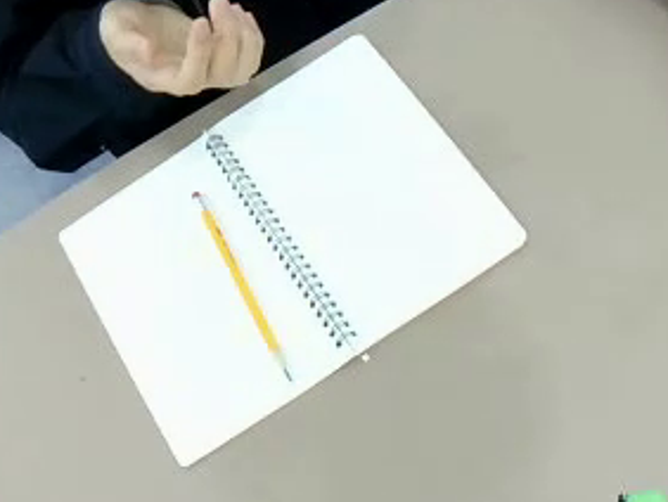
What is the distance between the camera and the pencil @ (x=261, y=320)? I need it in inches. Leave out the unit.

23.1

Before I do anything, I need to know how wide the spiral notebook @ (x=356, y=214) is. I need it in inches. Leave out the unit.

10.9

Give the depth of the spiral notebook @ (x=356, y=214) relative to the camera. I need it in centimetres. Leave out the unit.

59.8

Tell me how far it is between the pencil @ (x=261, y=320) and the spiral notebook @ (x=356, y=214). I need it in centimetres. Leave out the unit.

9.9

